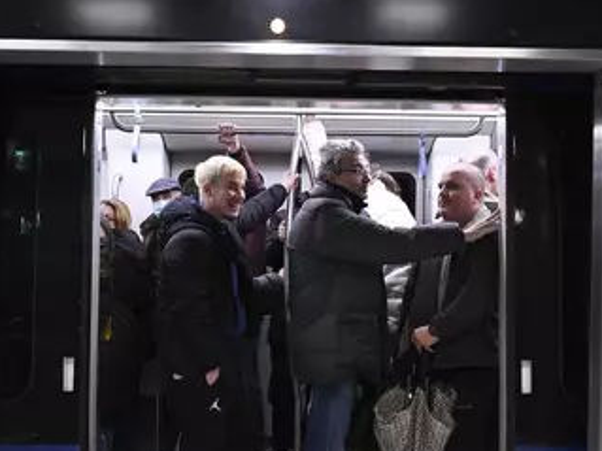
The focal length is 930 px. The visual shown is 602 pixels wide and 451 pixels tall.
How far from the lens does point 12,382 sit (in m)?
3.35

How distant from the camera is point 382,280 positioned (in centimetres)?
398

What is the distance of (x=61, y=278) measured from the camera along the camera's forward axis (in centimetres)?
336

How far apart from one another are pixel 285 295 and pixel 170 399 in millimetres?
789

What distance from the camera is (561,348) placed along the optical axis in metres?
3.46

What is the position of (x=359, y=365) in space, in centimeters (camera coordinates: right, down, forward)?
(24, 58, 387)

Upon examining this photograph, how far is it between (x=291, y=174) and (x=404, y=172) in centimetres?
101

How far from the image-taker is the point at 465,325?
3.81 metres

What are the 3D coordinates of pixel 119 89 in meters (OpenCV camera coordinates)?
(-0.68, -0.51, 3.52)

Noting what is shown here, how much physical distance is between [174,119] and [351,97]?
167 cm

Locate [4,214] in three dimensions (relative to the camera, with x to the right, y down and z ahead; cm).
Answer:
(-107, -4, 336)

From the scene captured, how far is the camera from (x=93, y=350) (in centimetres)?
350

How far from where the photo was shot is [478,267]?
3.83 meters

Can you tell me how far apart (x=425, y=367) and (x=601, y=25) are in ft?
5.38

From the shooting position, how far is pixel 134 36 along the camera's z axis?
2908 mm

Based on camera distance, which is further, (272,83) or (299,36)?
(272,83)

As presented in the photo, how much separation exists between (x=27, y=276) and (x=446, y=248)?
1.62 metres

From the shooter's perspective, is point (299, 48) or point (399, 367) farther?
point (399, 367)

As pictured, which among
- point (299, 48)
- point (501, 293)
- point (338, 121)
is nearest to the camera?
point (299, 48)

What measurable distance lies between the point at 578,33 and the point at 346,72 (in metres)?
0.84

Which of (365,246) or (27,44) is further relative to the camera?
(365,246)

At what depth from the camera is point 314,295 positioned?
3.88 m

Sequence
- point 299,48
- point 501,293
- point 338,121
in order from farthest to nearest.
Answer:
point 338,121 → point 501,293 → point 299,48
